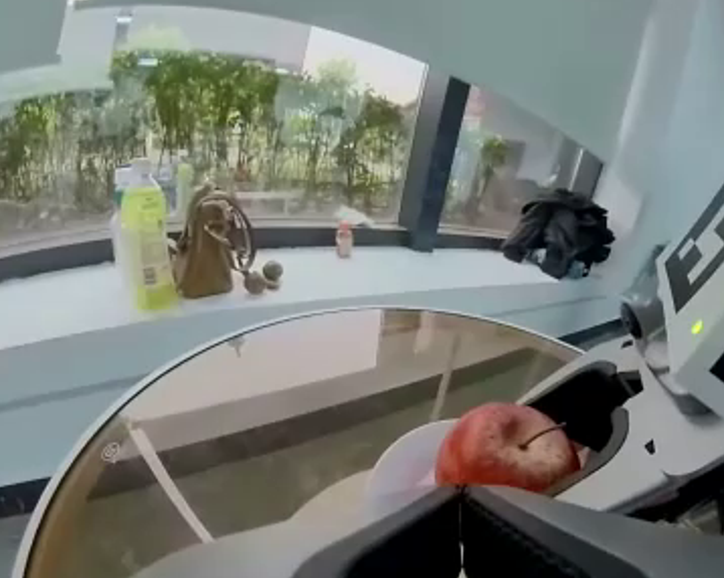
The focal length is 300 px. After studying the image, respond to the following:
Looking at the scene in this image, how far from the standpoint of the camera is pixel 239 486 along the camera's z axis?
199 millimetres

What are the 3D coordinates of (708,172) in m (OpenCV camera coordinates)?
(2.365, -1.020, 1.266)

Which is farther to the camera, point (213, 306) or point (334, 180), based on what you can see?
point (334, 180)

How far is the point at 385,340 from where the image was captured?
15.07 inches

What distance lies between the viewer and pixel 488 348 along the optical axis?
38.5 centimetres

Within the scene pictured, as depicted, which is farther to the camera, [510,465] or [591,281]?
[591,281]

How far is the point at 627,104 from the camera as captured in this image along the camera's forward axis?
1.057 meters

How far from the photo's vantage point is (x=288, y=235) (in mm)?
868

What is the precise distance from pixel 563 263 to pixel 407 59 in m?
0.895

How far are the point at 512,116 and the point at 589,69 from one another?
1.291 feet

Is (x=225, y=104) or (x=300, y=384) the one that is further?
(x=225, y=104)

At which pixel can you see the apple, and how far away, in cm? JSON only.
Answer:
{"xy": [502, 447], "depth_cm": 11.9}

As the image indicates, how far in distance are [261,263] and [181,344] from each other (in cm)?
27.9

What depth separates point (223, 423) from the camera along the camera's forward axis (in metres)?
0.248

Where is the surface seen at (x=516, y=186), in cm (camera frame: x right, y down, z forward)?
(66.4, -48.7, 124.5)

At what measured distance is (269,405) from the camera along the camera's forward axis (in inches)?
10.80

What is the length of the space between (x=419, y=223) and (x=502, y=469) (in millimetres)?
914

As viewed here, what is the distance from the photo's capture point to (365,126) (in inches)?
37.06
